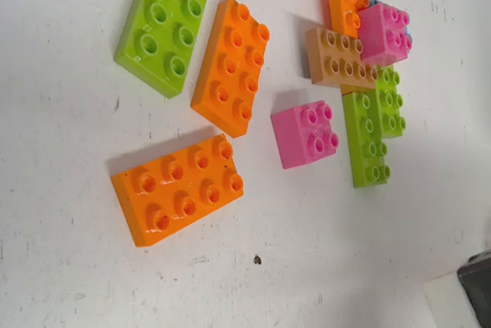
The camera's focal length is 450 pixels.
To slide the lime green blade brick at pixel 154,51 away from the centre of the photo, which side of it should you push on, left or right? Right.
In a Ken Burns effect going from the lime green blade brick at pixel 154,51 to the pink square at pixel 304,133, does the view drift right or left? Right.
